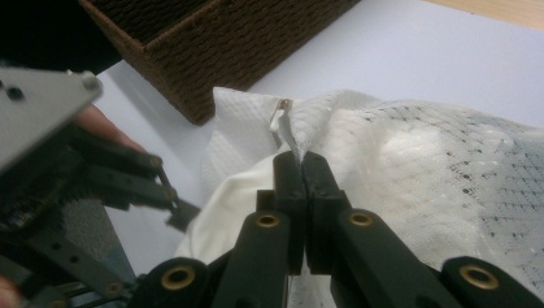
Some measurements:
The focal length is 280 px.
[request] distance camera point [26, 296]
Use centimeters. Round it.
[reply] Roughly 12 cm.
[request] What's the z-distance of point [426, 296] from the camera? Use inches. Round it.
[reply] The depth is 2 in.
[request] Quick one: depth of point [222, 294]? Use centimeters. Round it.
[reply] Approximately 5 cm.
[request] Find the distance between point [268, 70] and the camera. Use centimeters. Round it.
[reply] It's 37 cm away.
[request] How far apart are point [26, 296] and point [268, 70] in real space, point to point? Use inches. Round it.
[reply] 12 in or so.
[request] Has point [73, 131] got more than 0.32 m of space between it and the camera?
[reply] Nope
